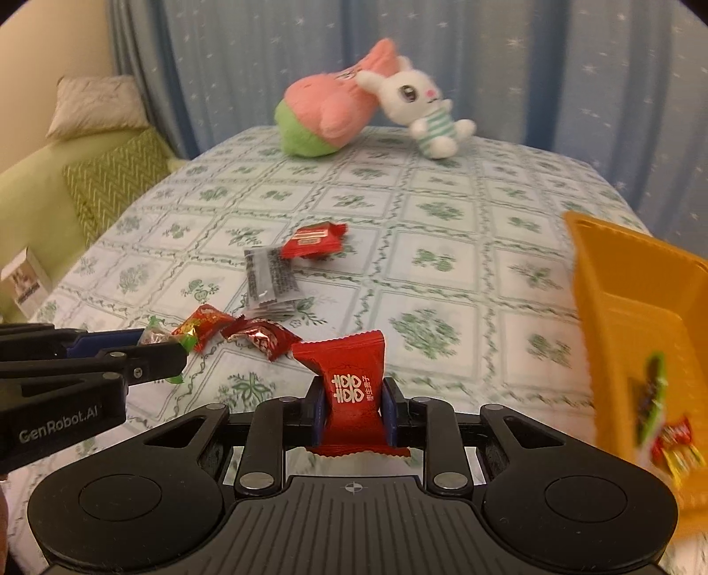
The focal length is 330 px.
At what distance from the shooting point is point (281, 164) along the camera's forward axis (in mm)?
483

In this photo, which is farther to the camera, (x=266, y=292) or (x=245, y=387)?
(x=266, y=292)

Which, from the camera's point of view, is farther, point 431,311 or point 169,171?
point 169,171

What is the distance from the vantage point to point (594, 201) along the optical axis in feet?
1.299

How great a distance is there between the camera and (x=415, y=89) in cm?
41.0

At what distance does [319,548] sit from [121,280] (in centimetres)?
37.0

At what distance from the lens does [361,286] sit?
0.280 m

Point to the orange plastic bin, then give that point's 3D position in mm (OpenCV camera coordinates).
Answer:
(628,301), at (278, -5, 250)

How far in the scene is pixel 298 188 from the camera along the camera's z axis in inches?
16.23

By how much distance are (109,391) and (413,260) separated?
10.40 inches

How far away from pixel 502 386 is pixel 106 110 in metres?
1.460

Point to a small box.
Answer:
(24, 278)

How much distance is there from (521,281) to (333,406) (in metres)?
0.230

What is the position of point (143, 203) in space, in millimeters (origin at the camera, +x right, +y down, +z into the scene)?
(-329, -162, 427)

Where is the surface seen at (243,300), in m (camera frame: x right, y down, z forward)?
(-0.094, -0.005, 0.274)

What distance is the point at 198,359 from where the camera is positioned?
231 mm

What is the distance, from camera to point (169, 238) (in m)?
0.354

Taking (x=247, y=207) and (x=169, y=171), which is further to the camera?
(x=169, y=171)

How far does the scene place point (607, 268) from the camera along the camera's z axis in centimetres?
24.8
